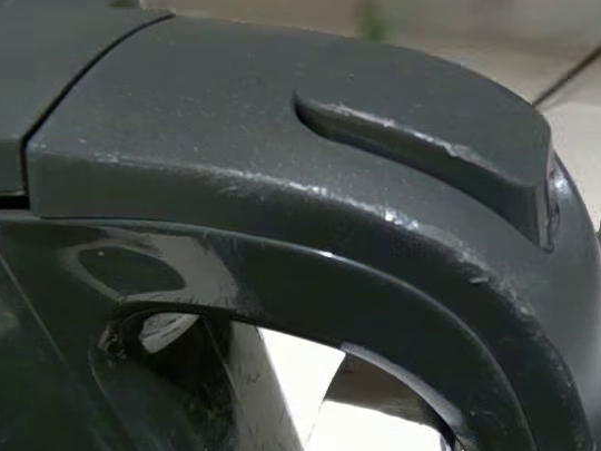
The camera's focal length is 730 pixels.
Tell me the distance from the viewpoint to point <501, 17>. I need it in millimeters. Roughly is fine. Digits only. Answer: 613
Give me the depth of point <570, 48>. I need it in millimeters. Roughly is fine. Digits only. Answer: 621
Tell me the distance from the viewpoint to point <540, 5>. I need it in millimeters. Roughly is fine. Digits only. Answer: 601
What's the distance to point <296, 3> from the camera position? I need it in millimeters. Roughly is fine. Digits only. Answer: 627
